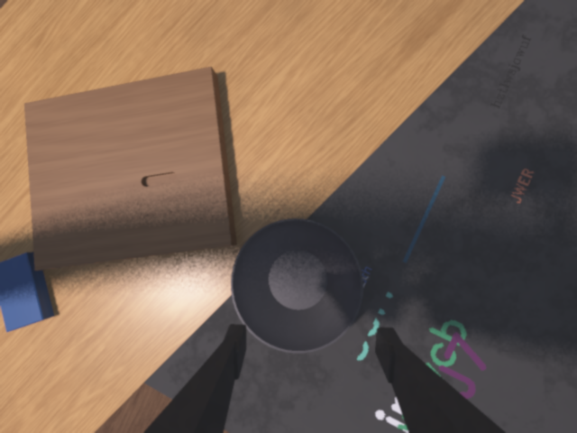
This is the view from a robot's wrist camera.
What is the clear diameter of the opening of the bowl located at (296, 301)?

94mm

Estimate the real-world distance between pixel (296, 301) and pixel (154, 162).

164mm

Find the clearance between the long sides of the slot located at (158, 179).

9mm

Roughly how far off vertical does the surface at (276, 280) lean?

90°

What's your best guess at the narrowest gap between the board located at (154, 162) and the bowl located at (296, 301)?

15mm

